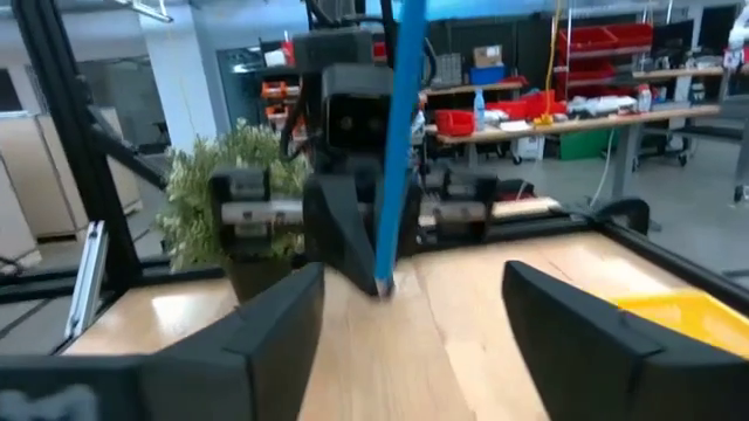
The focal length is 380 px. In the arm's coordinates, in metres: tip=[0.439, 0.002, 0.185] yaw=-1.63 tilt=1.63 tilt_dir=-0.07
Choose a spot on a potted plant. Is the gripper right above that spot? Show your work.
Potted plant: pixel (246, 147)
Where the gripper would land: below the image
Offset right in the image ≈ -0.151 m
Offset up in the image ≈ 0.307 m
Image right, in the arm's axes = (cos(yaw), sin(yaw)) = (cos(-1.63), sin(-1.63)) = (-0.059, -0.998)
Image up, in the arm's axes = (-sin(yaw), cos(yaw)) = (0.998, -0.059)
Move = offset right × image right + offset up × image up = -0.151 × (-0.059, -0.998) + 0.307 × (0.998, -0.059) = (0.315, 0.133) m
Goal = tip + move = (0.439, 0.002) + (0.315, 0.133) = (0.754, 0.135) m
Distance to move = √(0.315² + 0.133²) = 0.342 m
Lined up (within 0.02 m)? 0.342 ≥ 0.02, so no
